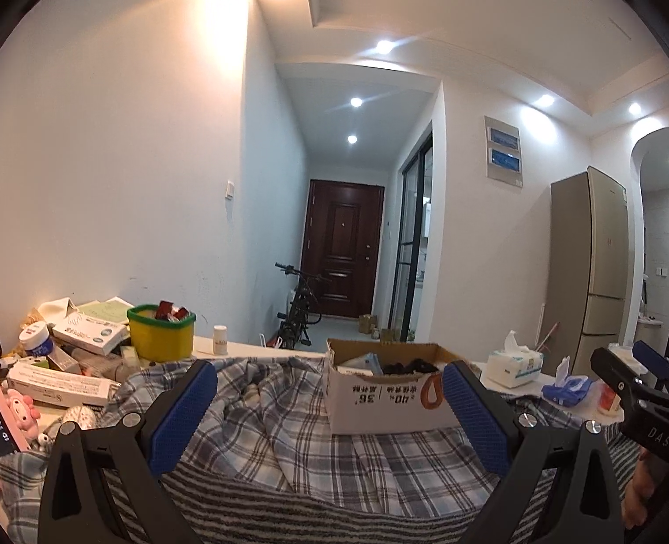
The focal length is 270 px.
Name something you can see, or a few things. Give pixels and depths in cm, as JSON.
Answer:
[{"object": "crumpled blue plaid cloth", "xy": [287, 426], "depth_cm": 31.4}, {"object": "yellow green-rimmed plastic tub", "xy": [161, 338], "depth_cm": 40.7}]

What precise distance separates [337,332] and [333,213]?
6.220 ft

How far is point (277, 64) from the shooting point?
62.39 inches

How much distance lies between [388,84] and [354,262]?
2.87 meters

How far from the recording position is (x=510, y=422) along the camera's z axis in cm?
6.2

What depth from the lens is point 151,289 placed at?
2.598ft

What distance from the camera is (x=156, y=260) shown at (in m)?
0.81

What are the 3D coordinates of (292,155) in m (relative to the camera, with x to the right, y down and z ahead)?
(-0.453, -1.259, 2.728)

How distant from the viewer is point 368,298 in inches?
169.24

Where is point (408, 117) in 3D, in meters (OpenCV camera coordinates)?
(0.727, -1.528, 2.300)

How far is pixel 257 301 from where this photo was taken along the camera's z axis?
2.16 metres

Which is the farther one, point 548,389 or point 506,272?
point 506,272

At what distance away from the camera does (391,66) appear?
5.048ft

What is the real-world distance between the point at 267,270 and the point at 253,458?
2.21 m

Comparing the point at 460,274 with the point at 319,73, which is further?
the point at 319,73

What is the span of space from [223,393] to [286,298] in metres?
3.02

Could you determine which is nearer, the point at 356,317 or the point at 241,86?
the point at 241,86

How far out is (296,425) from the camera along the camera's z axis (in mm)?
323
